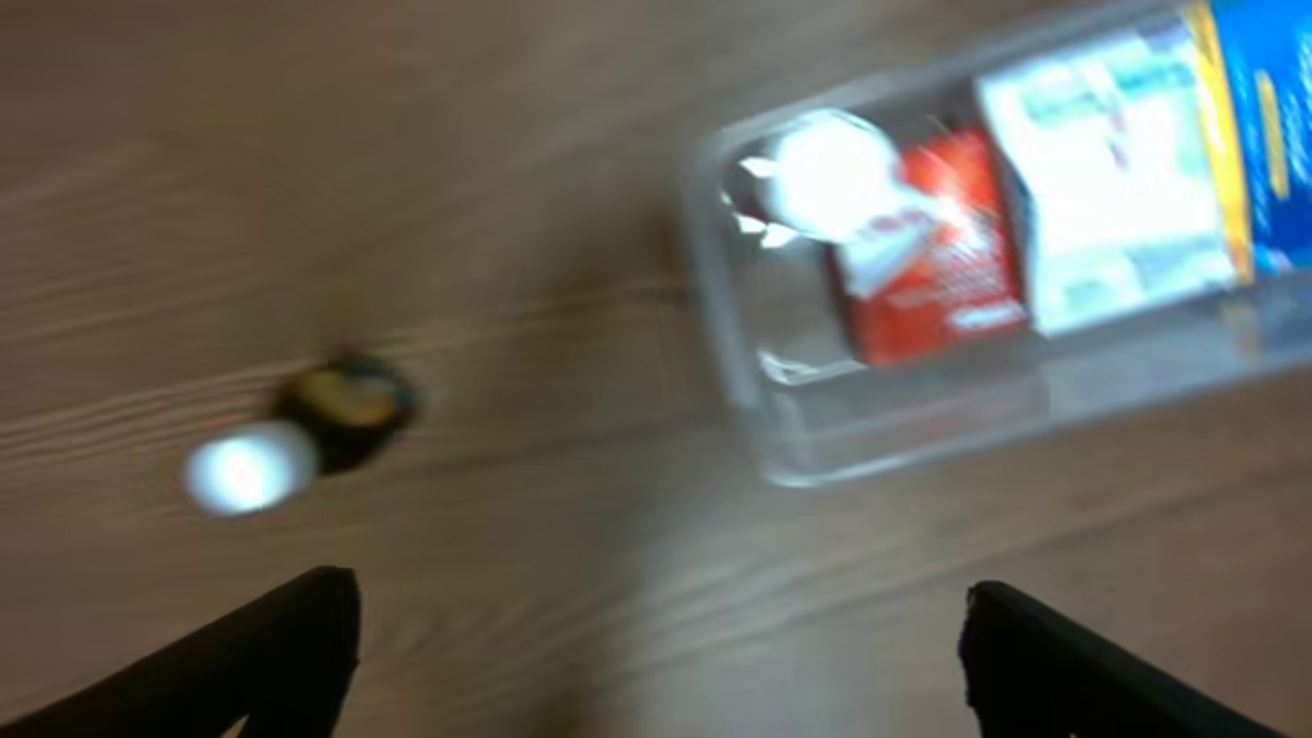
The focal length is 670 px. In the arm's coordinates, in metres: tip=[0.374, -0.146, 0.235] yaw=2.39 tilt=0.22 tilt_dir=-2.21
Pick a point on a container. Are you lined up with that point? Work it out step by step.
Container: at (845, 419)
Spot straight below the gripper: (670, 325)
Error right in the picture ≈ 0.091 m
Error up in the picture ≈ -0.048 m
Picture right, in the arm's axes = (cos(yaw), sin(yaw)) = (cos(2.39), sin(2.39)) = (-0.731, 0.683)
Picture up, in the arm's axes = (-sin(yaw), cos(yaw)) = (-0.683, -0.731)
Move = error right × picture right + error up × picture up = 0.091 × (-0.731, 0.683) + (-0.048) × (-0.683, -0.731) = (-0.034, 0.097) m
Goal = tip + move = (0.374, -0.146) + (-0.034, 0.097) = (0.340, -0.049) m
Distance to move = √((-0.034)² + 0.097²) = 0.103 m
Lined up (within 0.02 m)? 0.103 ≥ 0.02, so no
